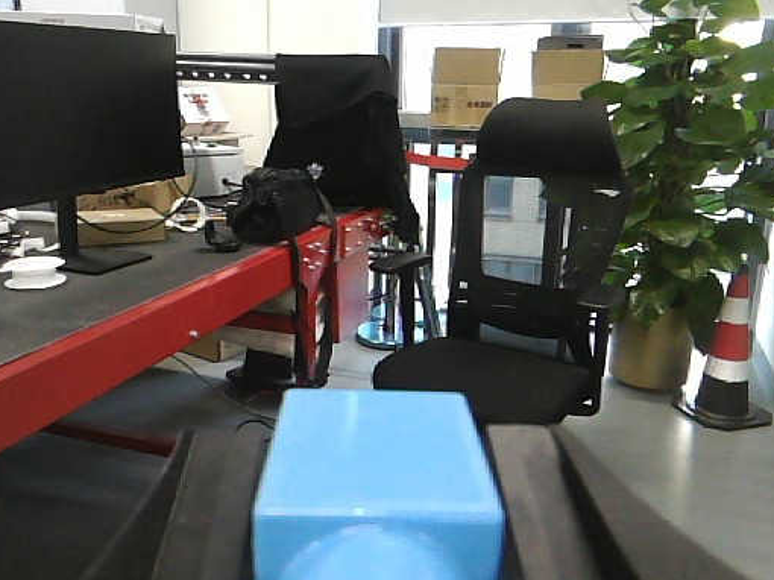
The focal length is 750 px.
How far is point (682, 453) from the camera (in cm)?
230.9
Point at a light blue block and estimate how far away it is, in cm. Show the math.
Position in the image: (378, 520)
Edge pixels: (254, 529), (503, 529)
Size in the image = 503 - 254 = 249 px
True size ≈ 2.8 cm
Distance = focal length · true size / size in the image = 750 · 2.8 / 249 = 8.4 cm
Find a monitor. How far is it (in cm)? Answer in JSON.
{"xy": [78, 117], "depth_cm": 148.3}
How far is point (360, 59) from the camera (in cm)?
201.3
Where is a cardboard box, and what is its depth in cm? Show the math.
Position in the image: (466, 75)
Edge pixels: (463, 127), (467, 49)
Size in the image = √((467 - 463)² + (127 - 49)²) = 78 px
True size ≈ 27.8 cm
Distance = focal length · true size / size in the image = 750 · 27.8 / 78 = 267.3 cm
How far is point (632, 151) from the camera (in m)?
2.45
